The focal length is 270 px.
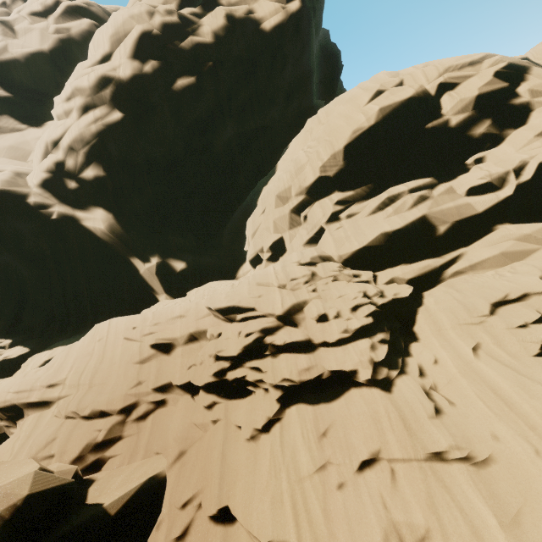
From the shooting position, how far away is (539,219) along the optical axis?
12516 mm

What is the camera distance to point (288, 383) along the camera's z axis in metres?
8.80

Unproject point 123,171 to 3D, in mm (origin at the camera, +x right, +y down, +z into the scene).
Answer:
(-12823, -8635, 23516)

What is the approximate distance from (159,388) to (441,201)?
15.4 meters

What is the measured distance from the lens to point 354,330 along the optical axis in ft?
31.9

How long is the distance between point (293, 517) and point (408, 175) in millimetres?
14834

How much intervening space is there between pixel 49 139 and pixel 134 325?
20861 millimetres

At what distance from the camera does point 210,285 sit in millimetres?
18719

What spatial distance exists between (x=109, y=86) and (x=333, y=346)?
2764cm

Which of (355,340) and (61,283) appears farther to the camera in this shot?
(61,283)

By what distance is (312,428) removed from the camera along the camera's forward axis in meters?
8.02

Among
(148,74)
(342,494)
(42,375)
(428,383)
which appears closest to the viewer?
(342,494)

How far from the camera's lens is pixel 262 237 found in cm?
1753

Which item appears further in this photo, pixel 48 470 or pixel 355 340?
pixel 355 340

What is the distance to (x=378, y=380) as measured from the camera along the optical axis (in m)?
8.45

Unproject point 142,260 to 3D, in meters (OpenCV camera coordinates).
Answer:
(-9.87, -0.81, 20.84)

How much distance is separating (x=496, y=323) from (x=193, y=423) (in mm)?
11381

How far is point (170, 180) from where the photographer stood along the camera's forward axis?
2523 cm

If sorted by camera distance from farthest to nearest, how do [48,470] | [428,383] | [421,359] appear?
1. [421,359]
2. [428,383]
3. [48,470]

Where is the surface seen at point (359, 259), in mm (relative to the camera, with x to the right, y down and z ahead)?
(4347, -562, 13312)

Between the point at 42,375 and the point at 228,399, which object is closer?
the point at 228,399

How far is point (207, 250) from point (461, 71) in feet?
68.1

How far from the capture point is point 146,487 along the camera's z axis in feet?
16.2
